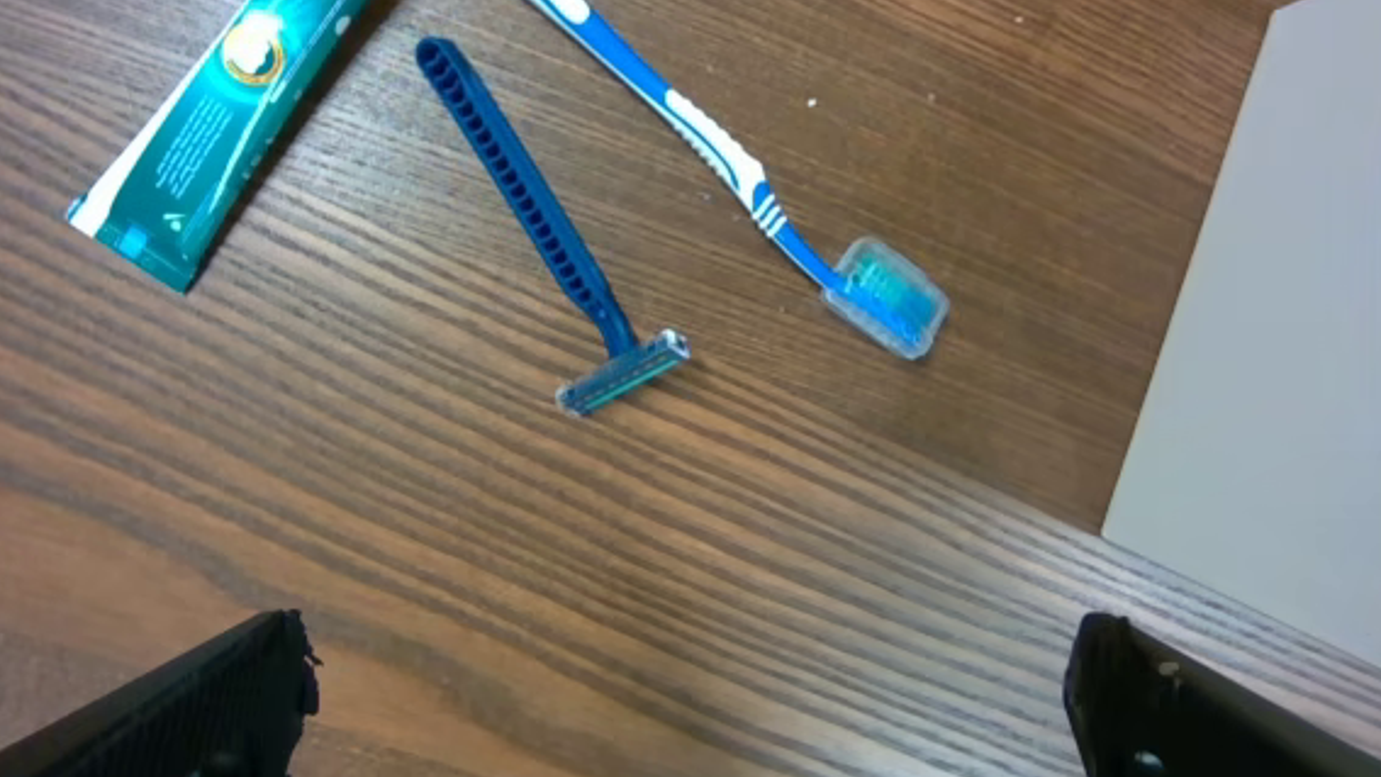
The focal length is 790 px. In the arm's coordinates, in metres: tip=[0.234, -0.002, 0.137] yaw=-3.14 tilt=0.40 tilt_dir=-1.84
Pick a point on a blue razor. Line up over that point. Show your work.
Blue razor: at (639, 359)
Going straight down, the gripper lands at: (635, 445)
Error right in the image: about 0.000 m
Error up in the image: about 0.028 m
Image right, in the arm's axes = (cos(yaw), sin(yaw)) = (cos(-3.14), sin(-3.14)) = (-1.000, -0.002)
Image up, in the arm's axes = (-sin(yaw), cos(yaw)) = (0.002, -1.000)
Move = error right * image right + error up * image up = 0.000 * (-1.000, -0.002) + 0.028 * (0.002, -1.000) = (0.000, -0.028) m
Goal = tip + move = (0.234, -0.002) + (0.000, -0.028) = (0.234, -0.030) m
Length of the move = sqrt(0.000^2 + (-0.028)^2) = 0.028 m
Lined up already (within 0.02 m)? 0.028 >= 0.02, so no
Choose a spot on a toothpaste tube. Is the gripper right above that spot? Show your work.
Toothpaste tube: at (152, 210)
Going straight down, the gripper lands at: (635, 445)
Error right in the image: about -0.134 m
Error up in the image: about 0.067 m
Image right, in the arm's axes = (cos(yaw), sin(yaw)) = (cos(-3.14), sin(-3.14)) = (-1.000, -0.002)
Image up, in the arm's axes = (-sin(yaw), cos(yaw)) = (0.002, -1.000)
Move = error right * image right + error up * image up = -0.134 * (-1.000, -0.002) + 0.067 * (0.002, -1.000) = (0.134, -0.067) m
Goal = tip + move = (0.234, -0.002) + (0.134, -0.067) = (0.368, -0.069) m
Length of the move = sqrt(0.134^2 + (-0.067)^2) = 0.150 m
Lined up (within 0.02 m)? 0.150 >= 0.02, so no
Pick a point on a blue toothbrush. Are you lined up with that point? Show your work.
Blue toothbrush: at (882, 295)
Going straight down, the gripper lands at: (635, 445)
Error right in the image: about 0.073 m
Error up in the image: about 0.047 m
Image right, in the arm's axes = (cos(yaw), sin(yaw)) = (cos(-3.14), sin(-3.14)) = (-1.000, -0.002)
Image up, in the arm's axes = (-sin(yaw), cos(yaw)) = (0.002, -1.000)
Move = error right * image right + error up * image up = 0.073 * (-1.000, -0.002) + 0.047 * (0.002, -1.000) = (-0.073, -0.047) m
Goal = tip + move = (0.234, -0.002) + (-0.073, -0.047) = (0.161, -0.049) m
Length of the move = sqrt((-0.073)^2 + (-0.047)^2) = 0.087 m
Lined up (within 0.02 m)? 0.087 >= 0.02, so no
